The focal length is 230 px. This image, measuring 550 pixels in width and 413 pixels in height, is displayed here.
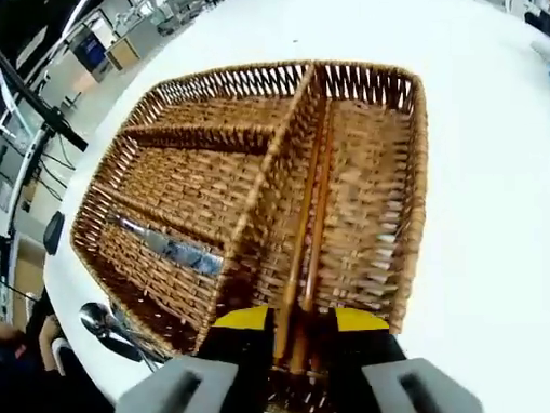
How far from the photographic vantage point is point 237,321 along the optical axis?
9.3 cm

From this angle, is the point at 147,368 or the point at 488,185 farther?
the point at 147,368

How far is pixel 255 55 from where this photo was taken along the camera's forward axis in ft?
1.047

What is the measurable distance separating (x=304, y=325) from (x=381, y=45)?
0.369 m

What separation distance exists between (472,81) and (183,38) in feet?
2.403

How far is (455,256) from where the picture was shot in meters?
0.128

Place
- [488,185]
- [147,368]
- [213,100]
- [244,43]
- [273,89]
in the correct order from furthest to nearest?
[244,43]
[213,100]
[273,89]
[147,368]
[488,185]

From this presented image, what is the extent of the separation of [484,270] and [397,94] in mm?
171

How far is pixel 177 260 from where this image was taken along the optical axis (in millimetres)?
187

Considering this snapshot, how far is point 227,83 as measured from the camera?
0.788 ft

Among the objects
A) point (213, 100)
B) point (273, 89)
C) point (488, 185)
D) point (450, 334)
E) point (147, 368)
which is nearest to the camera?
point (450, 334)

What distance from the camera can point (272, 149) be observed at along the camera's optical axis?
0.498ft

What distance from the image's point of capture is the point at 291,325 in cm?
13.9

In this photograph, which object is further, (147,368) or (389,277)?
(147,368)

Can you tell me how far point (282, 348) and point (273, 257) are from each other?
0.066 m

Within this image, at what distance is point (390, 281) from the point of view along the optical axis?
12.2cm

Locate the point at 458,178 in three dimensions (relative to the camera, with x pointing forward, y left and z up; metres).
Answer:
(0.150, -0.158, 0.024)

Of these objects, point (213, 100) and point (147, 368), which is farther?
point (213, 100)

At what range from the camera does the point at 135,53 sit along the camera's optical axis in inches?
122.42

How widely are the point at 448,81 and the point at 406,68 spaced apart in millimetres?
61

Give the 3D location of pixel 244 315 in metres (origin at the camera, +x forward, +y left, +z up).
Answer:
(0.098, 0.015, -0.051)

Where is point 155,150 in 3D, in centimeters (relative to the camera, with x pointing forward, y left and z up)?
(27.0, 16.3, 7.3)

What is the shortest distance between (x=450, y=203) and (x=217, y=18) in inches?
29.98
